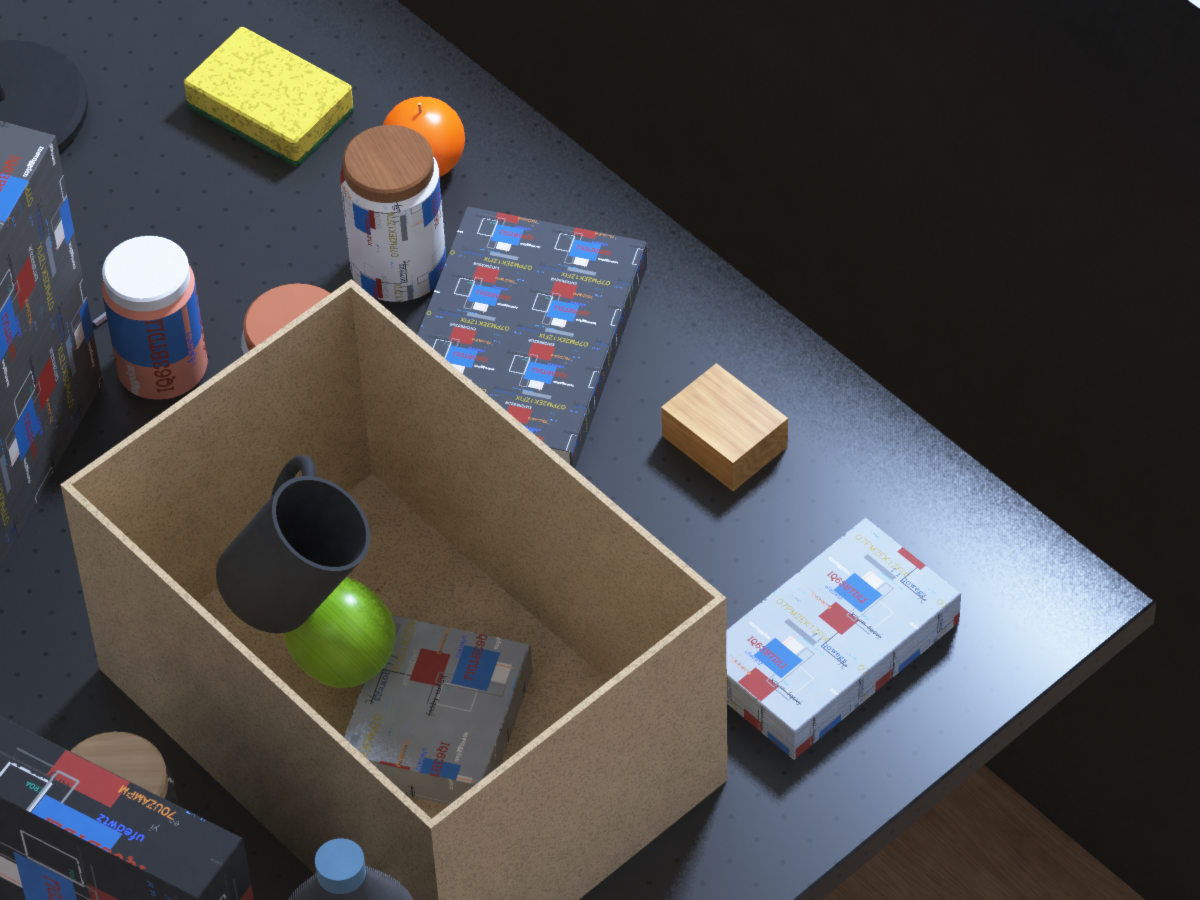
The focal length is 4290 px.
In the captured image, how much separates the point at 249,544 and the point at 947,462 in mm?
563

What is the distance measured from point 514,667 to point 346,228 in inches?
16.21

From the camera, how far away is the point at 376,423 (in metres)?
3.113

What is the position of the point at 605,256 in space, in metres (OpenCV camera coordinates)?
(0.004, -0.147, 3.265)

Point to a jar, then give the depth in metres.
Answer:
(153, 318), 3.146 metres

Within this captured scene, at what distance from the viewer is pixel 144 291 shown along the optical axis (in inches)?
123.51

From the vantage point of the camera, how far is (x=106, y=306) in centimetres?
316.2

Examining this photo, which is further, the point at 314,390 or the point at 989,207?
the point at 989,207

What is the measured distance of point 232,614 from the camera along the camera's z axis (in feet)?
10.179

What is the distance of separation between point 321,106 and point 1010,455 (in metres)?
0.655

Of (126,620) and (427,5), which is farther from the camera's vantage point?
(427,5)

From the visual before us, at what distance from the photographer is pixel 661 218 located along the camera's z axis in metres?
3.324

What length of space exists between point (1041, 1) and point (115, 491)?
2.525ft

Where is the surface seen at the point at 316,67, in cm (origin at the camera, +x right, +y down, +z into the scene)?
(-22.4, -30.2, 338.8)

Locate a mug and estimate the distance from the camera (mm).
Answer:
[293,551], 2878 mm

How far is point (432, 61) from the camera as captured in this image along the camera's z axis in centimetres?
343.0

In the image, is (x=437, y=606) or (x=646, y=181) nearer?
(x=437, y=606)

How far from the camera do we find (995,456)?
358.6 cm

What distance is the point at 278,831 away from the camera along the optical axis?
2.977 m
